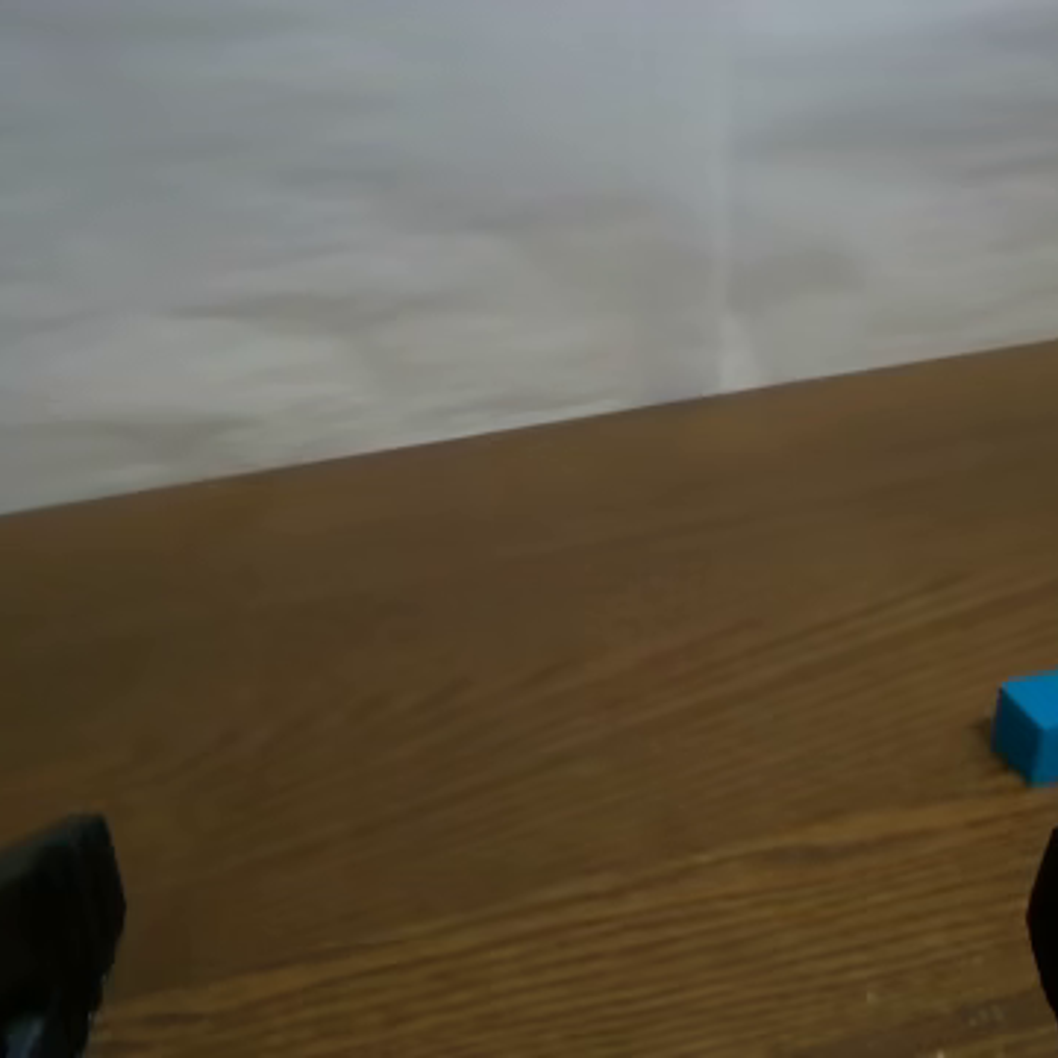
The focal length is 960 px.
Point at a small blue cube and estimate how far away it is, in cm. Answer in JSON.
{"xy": [1050, 718], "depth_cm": 32.8}
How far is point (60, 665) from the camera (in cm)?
44.8
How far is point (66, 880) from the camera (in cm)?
9.0
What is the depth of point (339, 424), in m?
0.631
